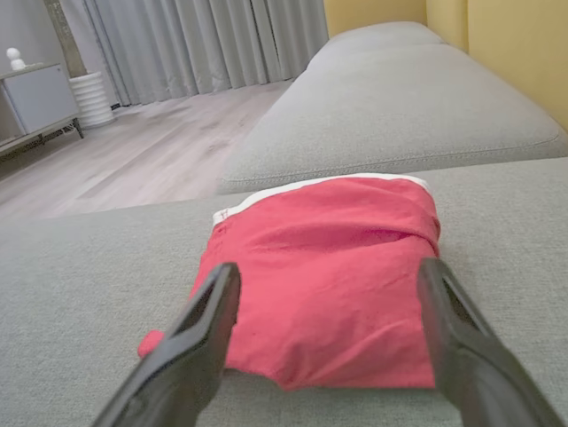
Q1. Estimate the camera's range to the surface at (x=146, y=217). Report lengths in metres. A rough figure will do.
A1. ~0.49m

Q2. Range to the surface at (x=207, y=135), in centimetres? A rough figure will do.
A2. ~247cm

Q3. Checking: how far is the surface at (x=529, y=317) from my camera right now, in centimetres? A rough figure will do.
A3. ~22cm

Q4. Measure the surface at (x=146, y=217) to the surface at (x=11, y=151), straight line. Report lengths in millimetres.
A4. ~3077mm

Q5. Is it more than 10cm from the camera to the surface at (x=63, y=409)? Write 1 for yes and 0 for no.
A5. 1

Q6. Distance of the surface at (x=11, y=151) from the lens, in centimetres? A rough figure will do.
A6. ~305cm

